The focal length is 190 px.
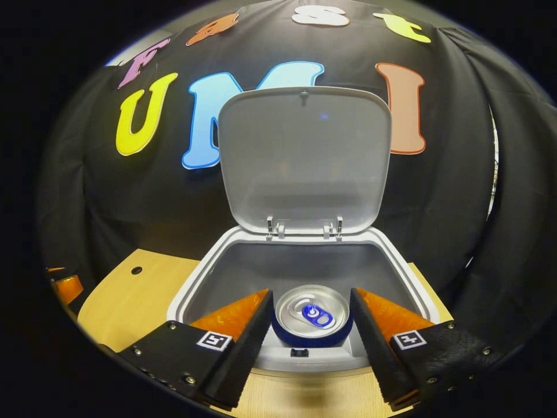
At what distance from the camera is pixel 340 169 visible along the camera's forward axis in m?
0.20

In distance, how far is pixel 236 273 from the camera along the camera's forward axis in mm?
252

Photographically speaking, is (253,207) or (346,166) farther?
(253,207)

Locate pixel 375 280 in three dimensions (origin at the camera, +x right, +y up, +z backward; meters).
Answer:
(0.128, -0.110, -0.208)

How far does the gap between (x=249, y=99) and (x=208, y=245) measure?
50.0 cm

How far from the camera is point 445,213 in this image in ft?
1.30

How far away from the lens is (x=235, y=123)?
0.19m

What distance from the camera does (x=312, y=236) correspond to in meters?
0.24

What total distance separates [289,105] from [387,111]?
4.21 inches

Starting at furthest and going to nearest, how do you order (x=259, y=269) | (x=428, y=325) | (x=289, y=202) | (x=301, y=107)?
(x=259, y=269)
(x=289, y=202)
(x=301, y=107)
(x=428, y=325)

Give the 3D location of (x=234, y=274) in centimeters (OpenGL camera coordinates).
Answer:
(-6.6, -10.6, -24.7)

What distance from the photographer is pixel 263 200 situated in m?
0.23

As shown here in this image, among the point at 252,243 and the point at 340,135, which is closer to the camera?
the point at 340,135

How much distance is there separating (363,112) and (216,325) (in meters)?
0.24

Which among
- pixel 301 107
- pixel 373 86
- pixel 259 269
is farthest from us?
pixel 373 86

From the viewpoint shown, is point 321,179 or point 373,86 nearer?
point 321,179

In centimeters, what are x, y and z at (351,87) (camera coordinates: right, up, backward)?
(15.8, 33.4, -32.8)

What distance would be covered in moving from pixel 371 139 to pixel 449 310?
0.79m

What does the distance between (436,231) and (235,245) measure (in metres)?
0.58

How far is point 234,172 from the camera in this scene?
218mm

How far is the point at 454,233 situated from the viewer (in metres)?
0.40

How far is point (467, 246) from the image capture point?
376mm

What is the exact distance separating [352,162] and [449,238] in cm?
55.2
